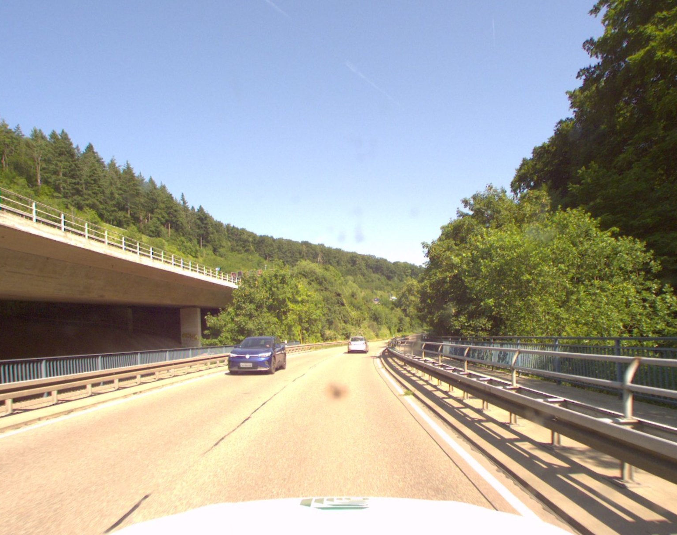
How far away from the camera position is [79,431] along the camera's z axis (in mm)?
6620

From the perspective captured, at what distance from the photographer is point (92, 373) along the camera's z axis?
10.2 meters

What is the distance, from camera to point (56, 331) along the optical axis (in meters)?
45.1

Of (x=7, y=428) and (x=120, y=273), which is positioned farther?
(x=120, y=273)

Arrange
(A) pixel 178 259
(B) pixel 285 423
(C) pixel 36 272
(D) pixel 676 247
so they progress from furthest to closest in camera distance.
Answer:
(A) pixel 178 259, (D) pixel 676 247, (C) pixel 36 272, (B) pixel 285 423

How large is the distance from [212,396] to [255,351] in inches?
285

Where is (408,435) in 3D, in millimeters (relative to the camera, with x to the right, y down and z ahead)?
(1053, 2502, 6174)

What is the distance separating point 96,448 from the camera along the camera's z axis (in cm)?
543

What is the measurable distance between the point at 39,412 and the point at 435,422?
7.62m

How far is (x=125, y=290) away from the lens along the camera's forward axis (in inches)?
1583

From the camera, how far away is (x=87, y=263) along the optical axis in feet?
107

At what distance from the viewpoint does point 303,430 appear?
659 centimetres

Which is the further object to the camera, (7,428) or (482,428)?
(7,428)

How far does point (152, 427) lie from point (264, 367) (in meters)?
11.0

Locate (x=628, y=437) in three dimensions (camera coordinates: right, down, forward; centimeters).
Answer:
(235, 136, 334)

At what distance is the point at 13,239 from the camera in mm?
23108

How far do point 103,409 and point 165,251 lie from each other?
108 ft

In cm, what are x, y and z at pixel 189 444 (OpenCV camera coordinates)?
(-212, 245, 567)

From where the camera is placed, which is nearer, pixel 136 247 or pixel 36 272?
pixel 36 272

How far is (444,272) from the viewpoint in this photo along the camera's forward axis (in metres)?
24.1

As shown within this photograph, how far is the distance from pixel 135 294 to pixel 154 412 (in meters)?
37.9

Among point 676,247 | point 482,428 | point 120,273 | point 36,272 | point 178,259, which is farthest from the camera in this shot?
point 178,259

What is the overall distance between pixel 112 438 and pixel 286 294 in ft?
119
